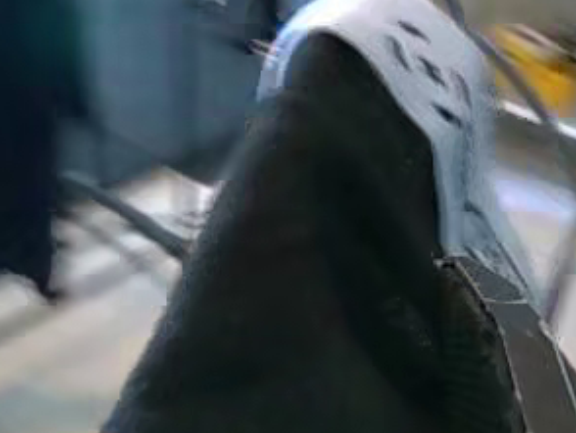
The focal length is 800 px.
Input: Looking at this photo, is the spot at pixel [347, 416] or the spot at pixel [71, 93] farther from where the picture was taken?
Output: the spot at pixel [71, 93]
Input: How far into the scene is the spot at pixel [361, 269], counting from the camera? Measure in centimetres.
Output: about 10.2cm
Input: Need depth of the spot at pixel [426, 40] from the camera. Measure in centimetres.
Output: about 14.5cm
